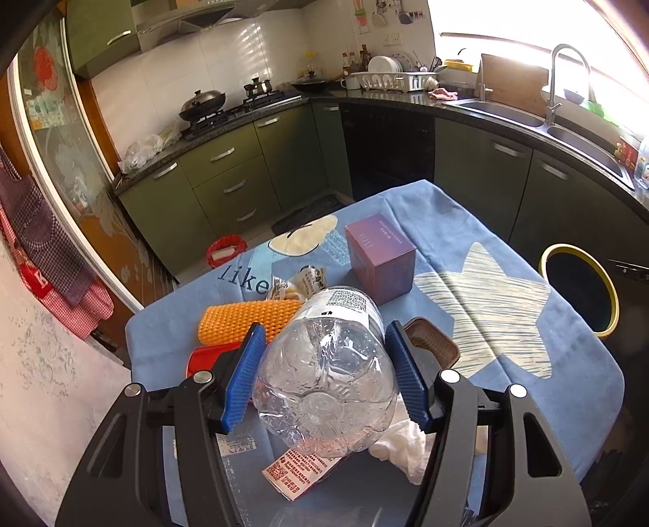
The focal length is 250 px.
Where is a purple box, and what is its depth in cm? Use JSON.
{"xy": [381, 257], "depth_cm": 25.5}
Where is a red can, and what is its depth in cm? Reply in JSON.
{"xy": [207, 358], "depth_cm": 22.8}
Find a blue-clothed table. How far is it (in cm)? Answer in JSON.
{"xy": [506, 365], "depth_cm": 20.9}
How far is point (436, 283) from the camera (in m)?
0.307
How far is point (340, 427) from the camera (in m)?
0.081
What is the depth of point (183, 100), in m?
1.233
